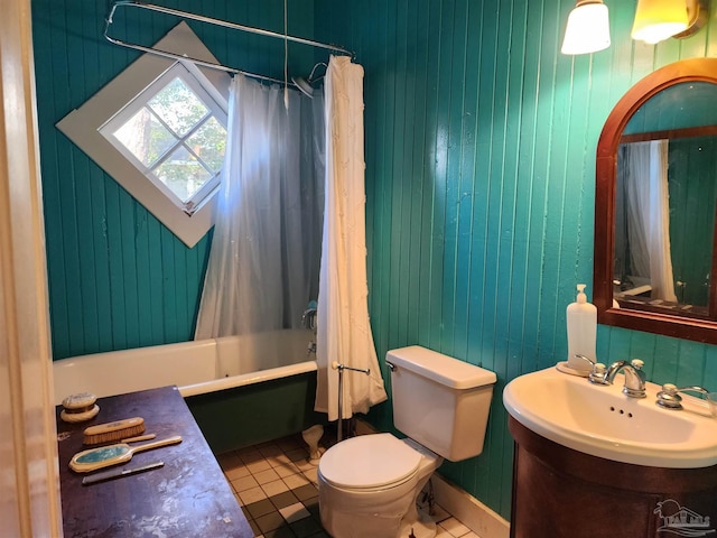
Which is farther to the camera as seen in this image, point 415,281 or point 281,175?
point 281,175

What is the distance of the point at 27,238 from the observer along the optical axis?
495mm

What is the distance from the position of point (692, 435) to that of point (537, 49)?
4.67 feet

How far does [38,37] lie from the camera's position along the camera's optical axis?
2609 millimetres

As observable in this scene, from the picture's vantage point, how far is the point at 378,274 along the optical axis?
2.84m

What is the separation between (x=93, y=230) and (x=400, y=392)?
6.46ft

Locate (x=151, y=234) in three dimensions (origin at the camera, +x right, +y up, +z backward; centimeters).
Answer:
(-126, 21, -298)

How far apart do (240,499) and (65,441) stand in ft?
3.88

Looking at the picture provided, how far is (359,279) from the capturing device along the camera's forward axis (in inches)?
107

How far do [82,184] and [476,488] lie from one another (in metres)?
2.64

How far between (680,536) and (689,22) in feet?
4.59

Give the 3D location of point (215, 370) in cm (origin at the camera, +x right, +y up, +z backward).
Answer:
(-90, -64, -308)

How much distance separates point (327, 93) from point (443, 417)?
173 centimetres

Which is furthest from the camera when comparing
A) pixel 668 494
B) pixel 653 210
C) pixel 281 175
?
pixel 281 175

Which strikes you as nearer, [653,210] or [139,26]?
[653,210]

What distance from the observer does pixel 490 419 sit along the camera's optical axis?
85.3 inches

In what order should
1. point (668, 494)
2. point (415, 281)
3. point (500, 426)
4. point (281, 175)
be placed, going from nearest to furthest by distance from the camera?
point (668, 494)
point (500, 426)
point (415, 281)
point (281, 175)

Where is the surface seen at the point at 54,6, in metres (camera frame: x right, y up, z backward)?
(-1.63, 1.41, -2.62)

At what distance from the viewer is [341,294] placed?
2.66 metres

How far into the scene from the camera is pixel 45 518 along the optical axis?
0.53 meters

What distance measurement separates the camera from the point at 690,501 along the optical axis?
122cm

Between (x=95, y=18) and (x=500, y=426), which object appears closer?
(x=500, y=426)

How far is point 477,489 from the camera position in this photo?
7.36 ft
